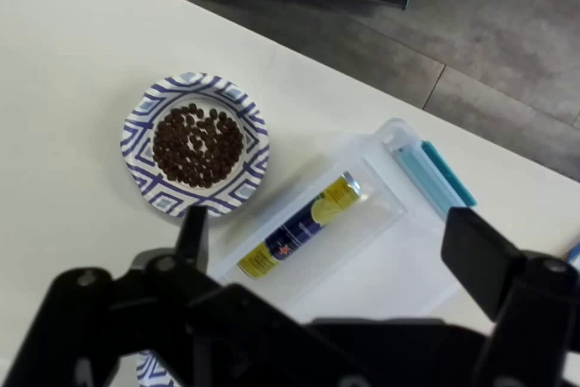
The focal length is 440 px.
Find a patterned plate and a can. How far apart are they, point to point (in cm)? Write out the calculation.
Patterned plate: pixel (205, 90), depth ~ 44.7 cm
Can: pixel (338, 196), depth ~ 43.5 cm
Offset across the image ~ 17.1 cm
Depth offset = 44.7 - 43.5 = 1.2 cm
Distance = sqrt(offset across the image**2 + depth offset**2) = sqrt(17.1**2 + 1.2**2) = 17.1 cm
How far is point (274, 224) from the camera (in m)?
0.369
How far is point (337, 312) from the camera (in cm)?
53.0
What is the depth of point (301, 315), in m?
0.530
